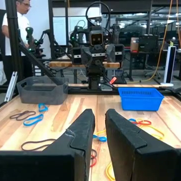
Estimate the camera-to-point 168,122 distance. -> 521 millimeters.
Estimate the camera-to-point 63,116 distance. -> 553 millimeters.
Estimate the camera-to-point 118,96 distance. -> 755 millimeters.
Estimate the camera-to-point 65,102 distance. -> 681 millimeters.
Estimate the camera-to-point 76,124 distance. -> 80 millimeters.
